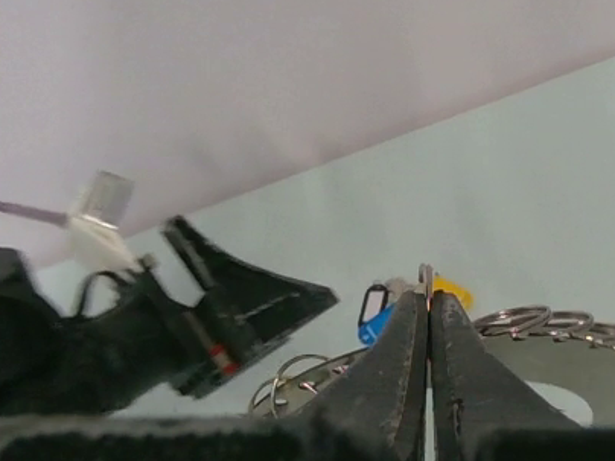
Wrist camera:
[request] Pixel (331, 338) and pixel (224, 187): how much farther off is the second one (cm)? Round it. Don't use digits.
[reply] Eighteen centimetres.
[request] What's the range from the camera to pixel (391, 262) (cm)? Round it. Don't use digits.
[reply] Sixty centimetres.
[request] Figure out whether pixel (402, 425) or pixel (442, 168) is nearer the camera.
[reply] Pixel (402, 425).
[request] Pixel (326, 19) is it farther from camera than pixel (98, 324)?
[reply] Yes.
[request] Distance from pixel (98, 324) to pixel (442, 168) (cm)? Round it. Don't use digits.
[reply] Thirty-seven centimetres.
